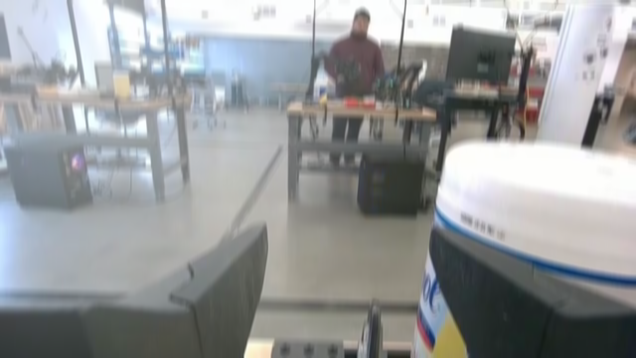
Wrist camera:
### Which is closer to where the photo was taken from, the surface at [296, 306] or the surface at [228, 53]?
The surface at [296, 306] is closer to the camera.

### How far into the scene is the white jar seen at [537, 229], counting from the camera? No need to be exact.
Around 13 cm.

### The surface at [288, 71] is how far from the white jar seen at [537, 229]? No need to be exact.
~542 cm

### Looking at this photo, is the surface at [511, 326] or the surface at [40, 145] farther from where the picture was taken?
The surface at [40, 145] sits farther back.

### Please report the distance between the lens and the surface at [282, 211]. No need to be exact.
262 cm from the camera.

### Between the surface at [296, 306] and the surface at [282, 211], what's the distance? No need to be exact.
Close to 111 cm.

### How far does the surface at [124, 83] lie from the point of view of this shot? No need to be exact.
Maybe 258 cm.

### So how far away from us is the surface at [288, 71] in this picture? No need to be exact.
The depth is 520 cm.

